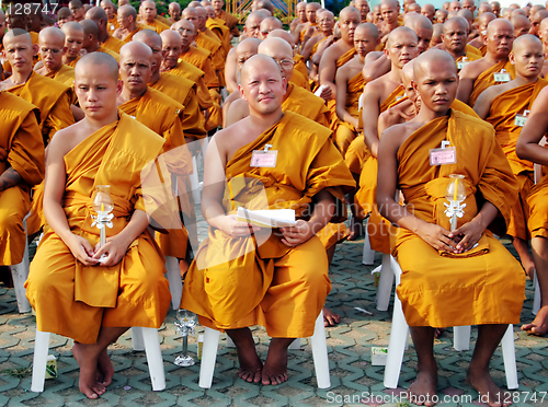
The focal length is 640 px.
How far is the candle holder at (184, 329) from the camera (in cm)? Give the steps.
Opposite edges: (185, 309), (183, 367)
True size ≈ 34.0 cm
Size in the image = √((185 − 183)² + (367 − 309)²) = 58 px
Depth = focal length × true size / size in the image = 640 × 34.0 / 58 = 375.2 cm
